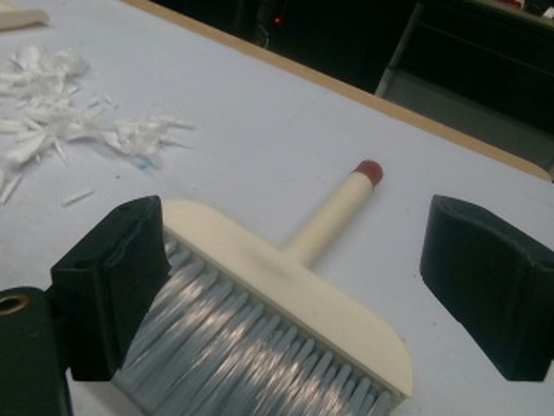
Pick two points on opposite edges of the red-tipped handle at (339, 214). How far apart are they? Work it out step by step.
Physical size ≈ 2.3 cm
Edge pixels: (323, 201), (349, 222)
Size in pixels = √((349 − 323)² + (222 − 201)²) = 33 px
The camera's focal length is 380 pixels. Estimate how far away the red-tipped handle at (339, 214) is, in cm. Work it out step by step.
Distance = focal length × physical size / size in pixels = 380 × 2.3 / 33 = 26.5 cm
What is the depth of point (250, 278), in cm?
19.0
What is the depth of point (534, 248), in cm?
7.1
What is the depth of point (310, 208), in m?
0.279
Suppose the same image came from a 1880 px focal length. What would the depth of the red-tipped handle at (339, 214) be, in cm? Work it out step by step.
Distance = focal length × physical size / size in pixels = 1880 × 2.3 / 33 = 131.0 cm
